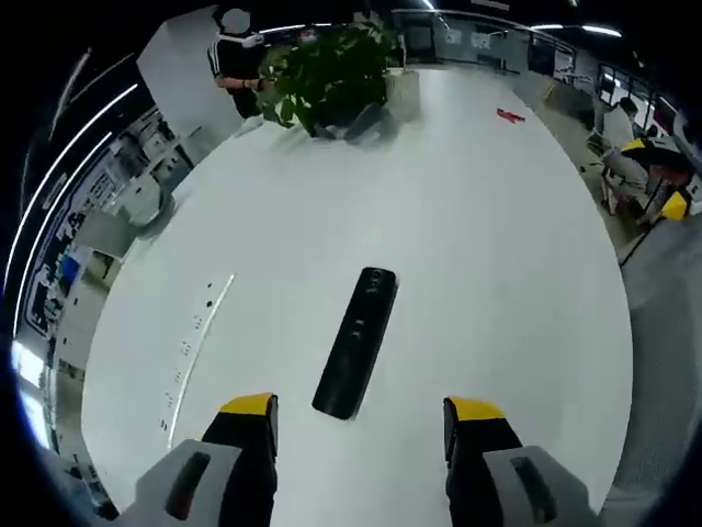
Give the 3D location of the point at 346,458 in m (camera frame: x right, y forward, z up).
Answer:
(-0.016, 0.169, -0.165)

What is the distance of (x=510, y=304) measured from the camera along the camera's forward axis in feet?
0.699

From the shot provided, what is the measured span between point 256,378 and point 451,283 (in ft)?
0.784

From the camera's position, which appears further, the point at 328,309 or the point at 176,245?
the point at 176,245

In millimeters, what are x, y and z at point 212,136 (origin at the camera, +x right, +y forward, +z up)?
(-1662, 1785, 1578)

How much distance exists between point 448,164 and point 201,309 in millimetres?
463

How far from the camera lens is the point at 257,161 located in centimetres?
48.8

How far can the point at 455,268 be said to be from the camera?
0.247 metres

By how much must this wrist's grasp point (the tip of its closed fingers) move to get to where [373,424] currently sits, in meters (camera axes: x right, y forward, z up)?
(0.012, 0.059, -0.081)

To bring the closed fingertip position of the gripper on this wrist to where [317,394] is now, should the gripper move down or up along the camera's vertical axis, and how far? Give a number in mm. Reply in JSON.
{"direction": "down", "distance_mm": 56}

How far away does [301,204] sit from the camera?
1.154 ft

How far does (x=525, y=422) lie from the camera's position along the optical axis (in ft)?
0.494

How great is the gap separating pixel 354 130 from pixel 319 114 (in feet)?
0.336

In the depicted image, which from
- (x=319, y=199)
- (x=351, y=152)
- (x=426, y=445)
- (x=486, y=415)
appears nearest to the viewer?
(x=486, y=415)

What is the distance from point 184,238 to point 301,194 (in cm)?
29.4

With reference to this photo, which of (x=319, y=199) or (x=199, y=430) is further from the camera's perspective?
(x=319, y=199)

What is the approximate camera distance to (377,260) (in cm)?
27.1

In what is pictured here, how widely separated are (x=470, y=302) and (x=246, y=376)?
10.23 inches

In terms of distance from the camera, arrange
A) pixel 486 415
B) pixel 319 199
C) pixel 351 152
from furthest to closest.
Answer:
pixel 351 152 > pixel 319 199 > pixel 486 415

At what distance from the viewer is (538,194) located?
0.923 ft

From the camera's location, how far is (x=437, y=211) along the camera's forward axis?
0.294 meters

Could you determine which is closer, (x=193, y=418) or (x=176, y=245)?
(x=193, y=418)

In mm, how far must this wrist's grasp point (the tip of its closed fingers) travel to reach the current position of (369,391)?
93

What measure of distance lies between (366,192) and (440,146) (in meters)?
0.196

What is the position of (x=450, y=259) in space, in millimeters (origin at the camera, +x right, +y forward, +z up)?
(100, 254, 23)

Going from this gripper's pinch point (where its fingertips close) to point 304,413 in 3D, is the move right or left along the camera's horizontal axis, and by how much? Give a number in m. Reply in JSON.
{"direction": "left", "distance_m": 0.055}

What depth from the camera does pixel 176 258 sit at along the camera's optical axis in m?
0.367
